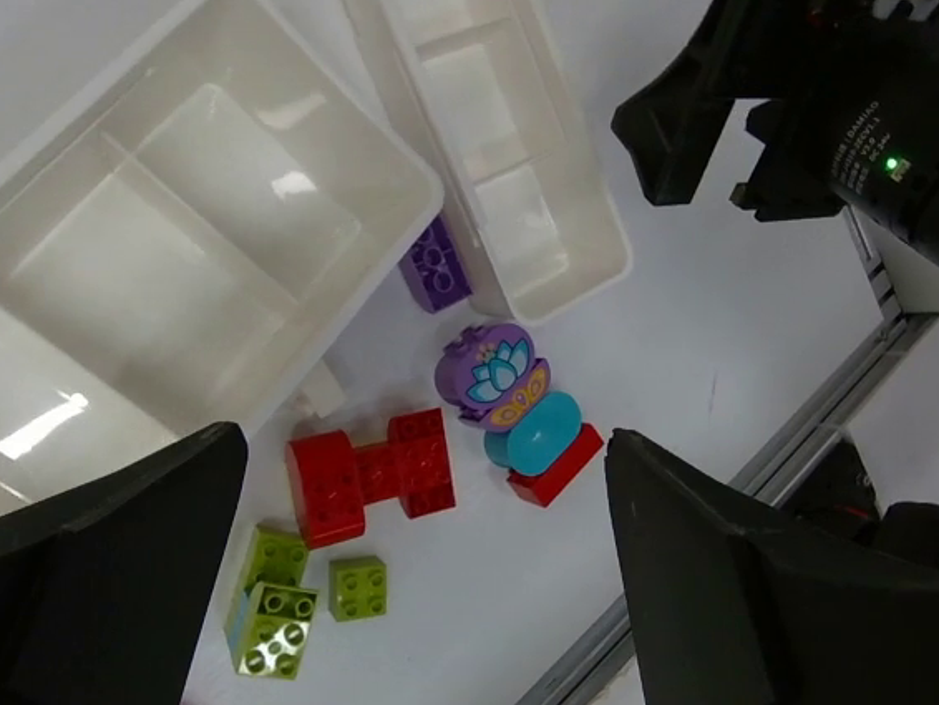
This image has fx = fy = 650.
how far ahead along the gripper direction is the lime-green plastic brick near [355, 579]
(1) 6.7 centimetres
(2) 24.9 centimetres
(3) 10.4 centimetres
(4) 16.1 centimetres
(1)
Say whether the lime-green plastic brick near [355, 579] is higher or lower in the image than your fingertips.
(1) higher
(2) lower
(2)
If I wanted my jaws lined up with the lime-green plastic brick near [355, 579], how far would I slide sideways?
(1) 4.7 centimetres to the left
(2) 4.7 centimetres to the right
(1)
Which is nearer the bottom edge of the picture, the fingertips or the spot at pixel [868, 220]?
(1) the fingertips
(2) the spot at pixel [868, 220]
(1)
